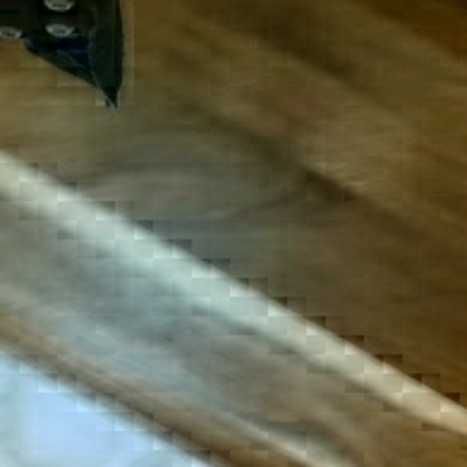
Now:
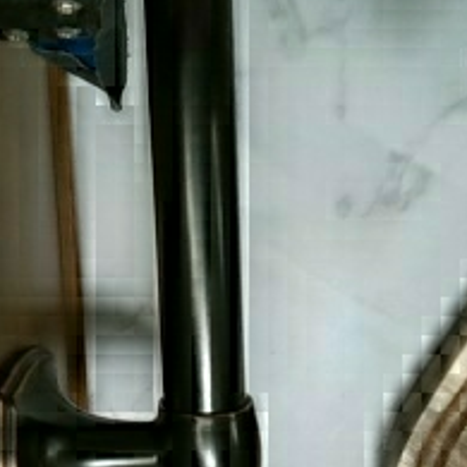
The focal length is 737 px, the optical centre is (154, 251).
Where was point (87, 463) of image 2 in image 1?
out of view
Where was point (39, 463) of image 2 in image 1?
out of view
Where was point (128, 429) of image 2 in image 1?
out of view
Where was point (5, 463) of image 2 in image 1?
out of view
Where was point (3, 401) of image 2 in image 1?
out of view
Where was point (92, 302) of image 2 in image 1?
out of view
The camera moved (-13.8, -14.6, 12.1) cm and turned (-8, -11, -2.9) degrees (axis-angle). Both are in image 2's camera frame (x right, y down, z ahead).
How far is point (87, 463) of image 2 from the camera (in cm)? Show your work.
In image 1: out of view, so can't triangulate
Depth ≈ 18.5 cm
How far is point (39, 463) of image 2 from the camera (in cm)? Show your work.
In image 1: out of view, so can't triangulate
Depth ≈ 17.9 cm
